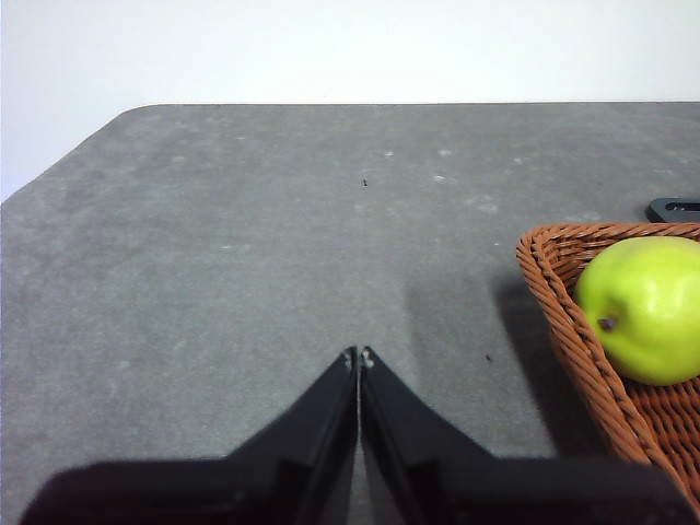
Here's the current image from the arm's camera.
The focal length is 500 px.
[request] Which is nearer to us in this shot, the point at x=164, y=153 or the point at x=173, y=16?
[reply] The point at x=164, y=153.
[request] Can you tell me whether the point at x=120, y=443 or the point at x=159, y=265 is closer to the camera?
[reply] The point at x=120, y=443.
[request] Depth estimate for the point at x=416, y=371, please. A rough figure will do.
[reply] 29 cm.
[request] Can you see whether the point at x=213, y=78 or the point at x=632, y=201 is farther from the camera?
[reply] The point at x=213, y=78.
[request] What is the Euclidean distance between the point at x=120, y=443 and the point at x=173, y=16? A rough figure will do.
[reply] 60 cm.
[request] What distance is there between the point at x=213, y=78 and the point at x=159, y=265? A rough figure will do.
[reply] 42 cm.
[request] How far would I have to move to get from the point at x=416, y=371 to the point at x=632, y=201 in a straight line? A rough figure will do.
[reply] 31 cm.
